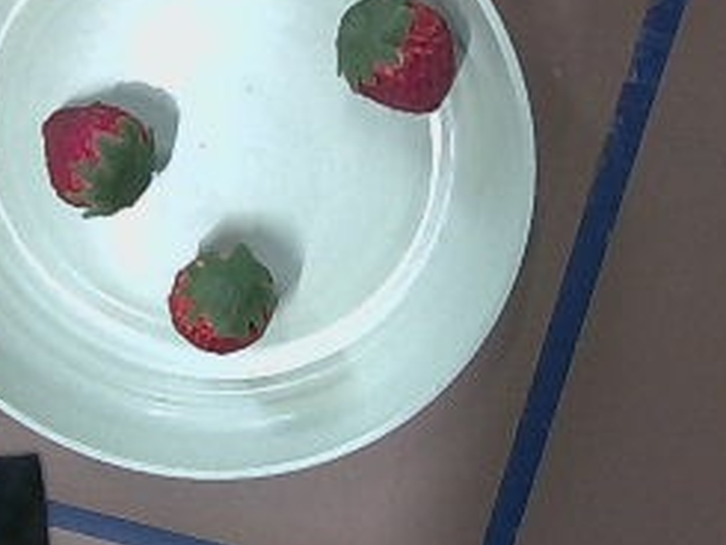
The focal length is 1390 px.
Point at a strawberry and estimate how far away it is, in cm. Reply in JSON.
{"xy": [392, 37], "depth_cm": 36.9}
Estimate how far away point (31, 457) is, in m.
0.142
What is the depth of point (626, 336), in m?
0.421
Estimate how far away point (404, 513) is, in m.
0.448
